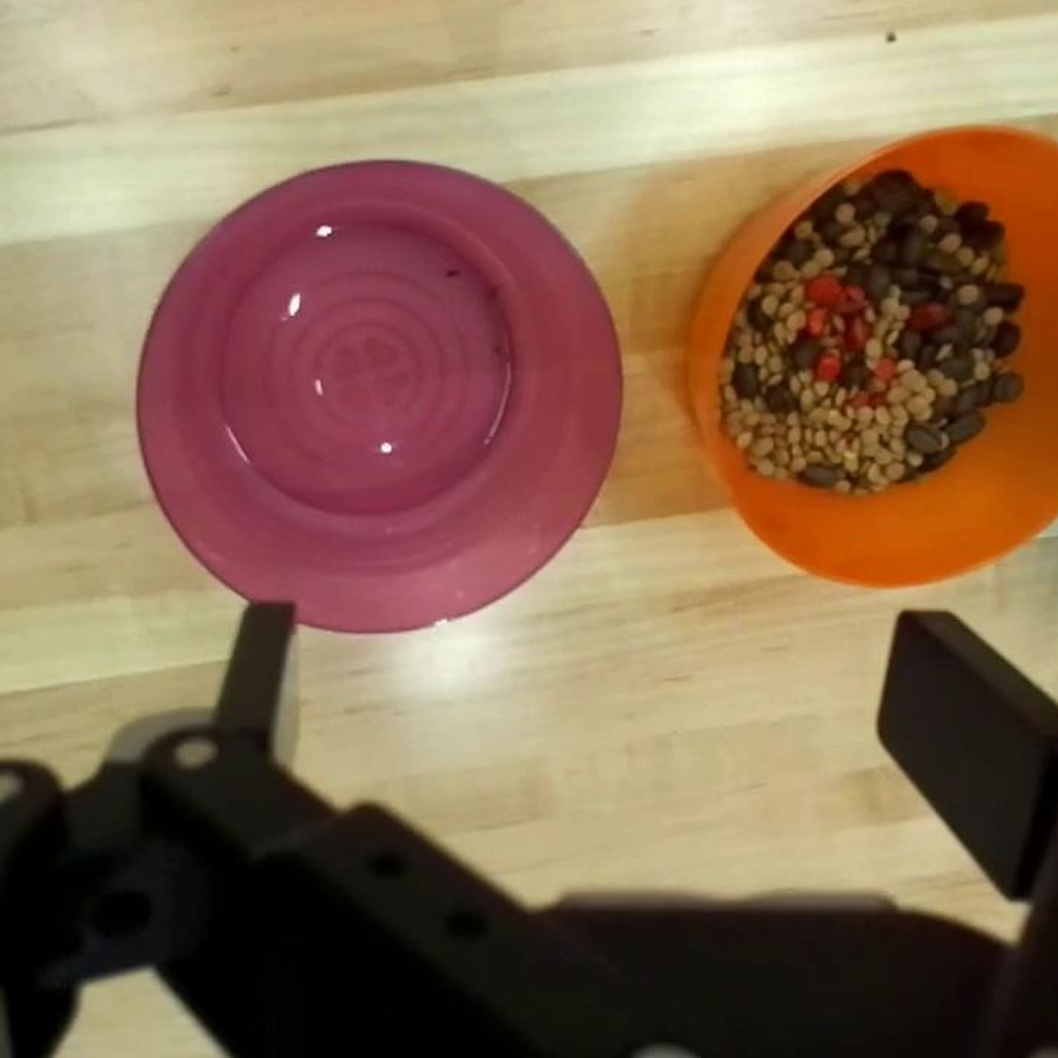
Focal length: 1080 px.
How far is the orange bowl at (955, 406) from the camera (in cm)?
29.6
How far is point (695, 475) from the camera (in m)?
0.33
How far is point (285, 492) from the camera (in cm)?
30.2
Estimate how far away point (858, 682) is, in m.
0.36
